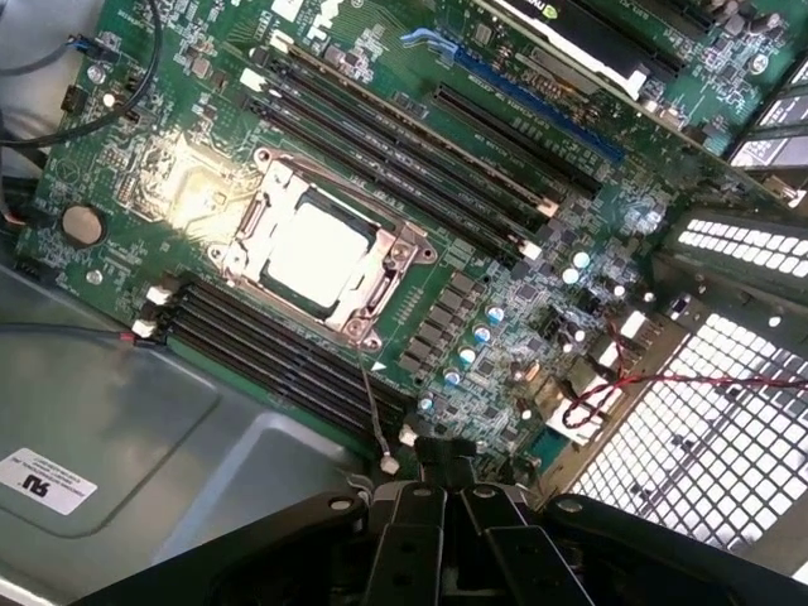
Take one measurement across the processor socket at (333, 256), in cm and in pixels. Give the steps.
Actual size: about 8.4 cm
Opposite edges: (244, 213), (396, 288)
Size in the image = sqrt((396 - 244)^2 + (288 - 213)^2) = 169 px
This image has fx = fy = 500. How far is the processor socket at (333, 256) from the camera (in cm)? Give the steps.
Distance = focal length * actual size / size in the image = 500 * 8.4 / 169 = 24.9 cm
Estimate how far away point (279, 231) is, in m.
0.247
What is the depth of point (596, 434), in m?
0.242
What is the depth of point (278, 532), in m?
0.089
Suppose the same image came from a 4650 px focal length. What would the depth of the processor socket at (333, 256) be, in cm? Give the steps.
Distance = focal length * actual size / size in the image = 4650 * 8.4 / 169 = 231.1 cm
